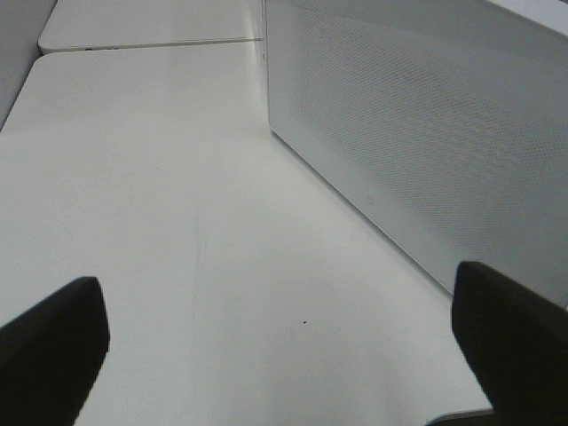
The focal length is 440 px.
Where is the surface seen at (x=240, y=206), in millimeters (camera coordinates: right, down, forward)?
(-45, 14, 475)

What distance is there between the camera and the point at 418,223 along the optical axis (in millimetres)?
387

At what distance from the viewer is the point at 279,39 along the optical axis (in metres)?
0.44

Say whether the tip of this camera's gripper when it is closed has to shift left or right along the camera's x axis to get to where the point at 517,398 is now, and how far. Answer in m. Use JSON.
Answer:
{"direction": "right", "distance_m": 0.051}

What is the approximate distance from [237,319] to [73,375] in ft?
0.96

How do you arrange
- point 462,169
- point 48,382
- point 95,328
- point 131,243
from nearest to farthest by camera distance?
point 48,382 < point 95,328 < point 462,169 < point 131,243

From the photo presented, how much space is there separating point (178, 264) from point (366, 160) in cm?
20.6

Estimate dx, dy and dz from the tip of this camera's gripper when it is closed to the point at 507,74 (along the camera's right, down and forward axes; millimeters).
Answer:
(130, -100, 135)

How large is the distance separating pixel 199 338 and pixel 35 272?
0.18 m

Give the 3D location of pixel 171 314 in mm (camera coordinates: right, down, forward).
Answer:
(-99, 108, 392)

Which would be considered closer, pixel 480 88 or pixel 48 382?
pixel 48 382

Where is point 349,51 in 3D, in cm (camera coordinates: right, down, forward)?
(5.4, -11.6, 35.7)

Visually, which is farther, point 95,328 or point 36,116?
point 36,116

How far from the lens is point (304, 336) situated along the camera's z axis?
37.6cm

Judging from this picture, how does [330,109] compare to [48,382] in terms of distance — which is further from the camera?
[330,109]

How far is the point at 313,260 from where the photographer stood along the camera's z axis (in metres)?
0.43

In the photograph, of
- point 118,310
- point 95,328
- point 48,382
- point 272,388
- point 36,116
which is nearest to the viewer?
point 48,382

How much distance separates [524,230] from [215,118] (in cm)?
39.6

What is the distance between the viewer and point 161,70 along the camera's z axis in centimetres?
65.2

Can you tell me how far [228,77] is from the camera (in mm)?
637

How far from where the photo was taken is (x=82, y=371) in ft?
0.35

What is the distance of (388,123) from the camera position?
0.36 metres

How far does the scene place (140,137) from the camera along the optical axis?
55.3 cm

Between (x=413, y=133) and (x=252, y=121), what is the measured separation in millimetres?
275

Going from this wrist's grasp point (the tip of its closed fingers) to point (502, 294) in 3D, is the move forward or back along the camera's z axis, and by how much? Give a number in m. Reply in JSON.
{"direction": "back", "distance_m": 0.022}

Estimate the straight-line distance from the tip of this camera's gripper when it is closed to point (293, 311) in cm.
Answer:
28.1

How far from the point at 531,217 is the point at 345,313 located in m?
0.17
